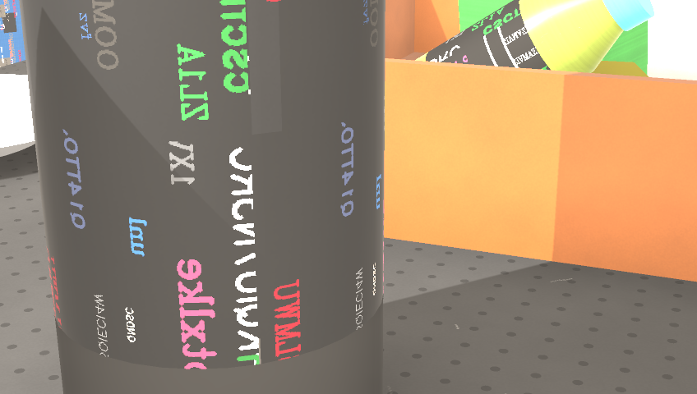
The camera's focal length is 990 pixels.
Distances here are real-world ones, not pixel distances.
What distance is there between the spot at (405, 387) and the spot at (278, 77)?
125 mm
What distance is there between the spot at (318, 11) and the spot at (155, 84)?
38 mm
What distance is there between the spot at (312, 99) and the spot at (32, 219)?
263 mm
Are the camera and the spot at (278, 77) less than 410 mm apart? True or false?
True
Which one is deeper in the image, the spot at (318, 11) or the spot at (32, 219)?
The spot at (32, 219)
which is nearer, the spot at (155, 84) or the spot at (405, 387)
The spot at (155, 84)
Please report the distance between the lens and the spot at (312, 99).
218 mm
